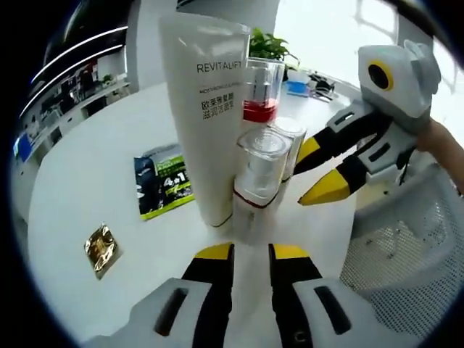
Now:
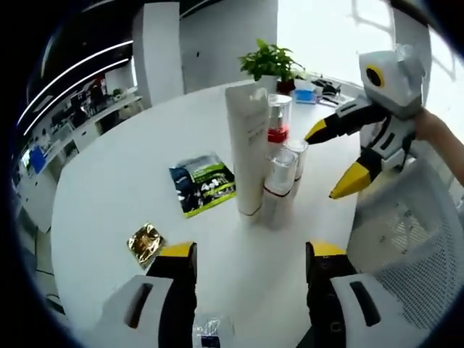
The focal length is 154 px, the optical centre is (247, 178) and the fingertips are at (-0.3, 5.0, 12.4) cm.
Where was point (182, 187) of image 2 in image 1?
[144, 182]
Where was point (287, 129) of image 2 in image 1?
[275, 105]
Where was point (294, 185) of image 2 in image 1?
[281, 187]
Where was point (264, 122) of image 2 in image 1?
[237, 86]
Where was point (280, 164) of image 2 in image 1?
[261, 155]
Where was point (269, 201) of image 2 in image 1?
[242, 208]
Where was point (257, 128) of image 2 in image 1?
[219, 89]
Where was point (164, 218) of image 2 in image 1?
[119, 220]
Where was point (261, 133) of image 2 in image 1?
[229, 102]
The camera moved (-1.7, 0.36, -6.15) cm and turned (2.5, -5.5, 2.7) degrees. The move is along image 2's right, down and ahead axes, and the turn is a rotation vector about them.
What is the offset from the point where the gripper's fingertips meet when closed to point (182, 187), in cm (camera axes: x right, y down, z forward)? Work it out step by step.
Same point in image 1: (144, 182)
Lens distortion: too large to triangulate
Depth by eye ≈ 27.9 cm
Right of the camera ≈ -12.4 cm
Down from the camera ≈ 1.8 cm
From the fingertips = (right, down, depth) - fingertips = (-12.4, 1.8, 27.9) - (-0.3, 5.0, 12.4) = (-12.1, -3.2, 15.5) cm
Between the fingers? no
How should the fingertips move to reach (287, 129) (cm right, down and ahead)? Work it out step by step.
Same point in image 1: (275, 105)
Lens distortion: too large to triangulate
Depth by eye ≈ 17.4 cm
Right of the camera ≈ 4.8 cm
Down from the camera ≈ -5.9 cm
From the fingertips = (right, down, depth) - fingertips = (4.8, -5.9, 17.4) - (-0.3, 5.0, 12.4) = (5.1, -10.9, 5.0) cm
Between the fingers? no
